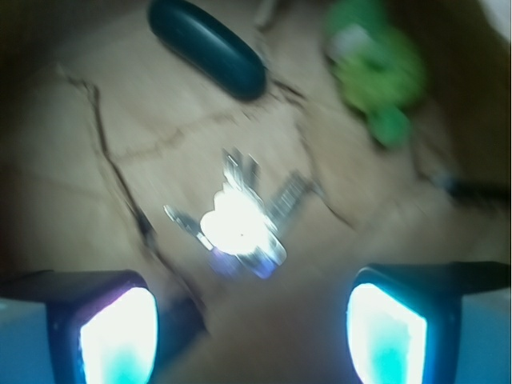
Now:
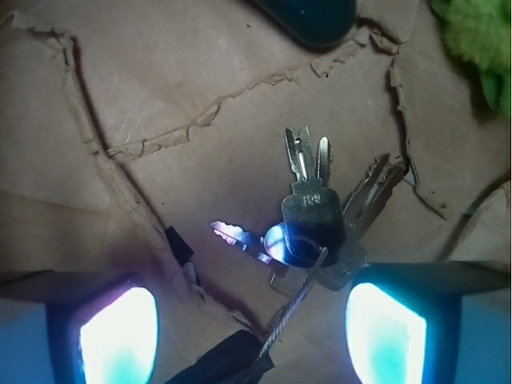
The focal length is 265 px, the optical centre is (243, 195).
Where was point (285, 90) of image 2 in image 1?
[224, 125]
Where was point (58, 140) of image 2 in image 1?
[76, 144]
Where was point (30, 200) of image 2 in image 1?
[51, 180]
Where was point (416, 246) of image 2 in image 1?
[326, 244]
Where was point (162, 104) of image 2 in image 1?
[143, 128]
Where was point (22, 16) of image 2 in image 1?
[62, 66]
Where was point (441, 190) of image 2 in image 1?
[345, 201]
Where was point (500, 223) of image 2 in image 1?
[392, 227]
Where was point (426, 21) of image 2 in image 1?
[328, 81]
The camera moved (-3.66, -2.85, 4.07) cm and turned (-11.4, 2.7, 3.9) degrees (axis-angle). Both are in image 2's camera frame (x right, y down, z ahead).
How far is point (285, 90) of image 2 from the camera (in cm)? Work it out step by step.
Match in image 1: (224, 125)
Lens distortion: small
With the camera's turn undone = (224, 125) rotated by (11.4, -2.7, -3.9) degrees = (202, 66)
Shift in x = 202 − 285 = -83 px
Pixels from centre = 202 − 243 = -41 px
Depth = (focal length × move right − pixels from centre × move ahead) ÷ shift = (265 × (-3.66) − (-41) × 4.07) ÷ (-83) = (-969.9 − (-166.87)) ÷ (-83) = -803.03 ÷ (-83) = 9.7 cm
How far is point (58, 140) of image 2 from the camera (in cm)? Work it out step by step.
Match in image 1: (76, 144)
Lens distortion: too large to triangulate
Depth ≈ 8.3 cm
